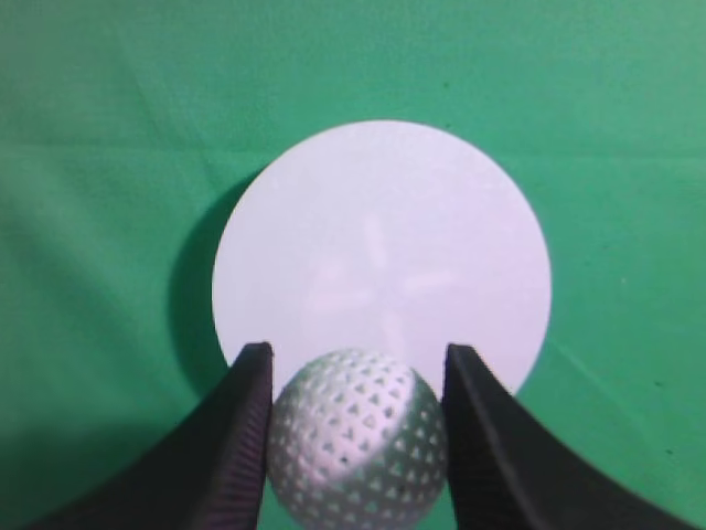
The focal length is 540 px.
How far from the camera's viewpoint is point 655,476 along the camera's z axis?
19.0cm

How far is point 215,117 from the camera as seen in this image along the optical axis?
0.200m

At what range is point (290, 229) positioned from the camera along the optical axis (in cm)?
18.8

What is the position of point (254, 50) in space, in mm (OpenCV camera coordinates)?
(-36, -72, 199)

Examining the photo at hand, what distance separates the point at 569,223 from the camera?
0.630ft

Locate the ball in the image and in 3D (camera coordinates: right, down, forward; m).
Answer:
(355, 447), at (0.001, 0.036, 0.096)

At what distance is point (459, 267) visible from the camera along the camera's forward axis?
189 mm

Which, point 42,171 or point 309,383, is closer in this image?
point 309,383

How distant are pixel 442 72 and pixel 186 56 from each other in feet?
0.307

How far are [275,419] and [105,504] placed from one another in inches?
1.68

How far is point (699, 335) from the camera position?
189 millimetres

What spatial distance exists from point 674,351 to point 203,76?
0.634 feet

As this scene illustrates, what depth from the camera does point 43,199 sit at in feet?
0.666

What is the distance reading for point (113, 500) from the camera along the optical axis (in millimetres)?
64

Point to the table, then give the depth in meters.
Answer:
(89,133), 0.202 meters

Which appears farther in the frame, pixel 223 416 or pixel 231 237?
pixel 231 237

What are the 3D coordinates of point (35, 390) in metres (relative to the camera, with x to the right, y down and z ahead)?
(-0.118, 0.053, 0.203)

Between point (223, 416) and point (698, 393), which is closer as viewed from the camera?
point (223, 416)

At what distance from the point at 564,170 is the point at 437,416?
0.120m

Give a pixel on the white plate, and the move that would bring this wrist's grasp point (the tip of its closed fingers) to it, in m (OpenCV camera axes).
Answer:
(381, 232), offset (0.008, -0.037, 0.069)
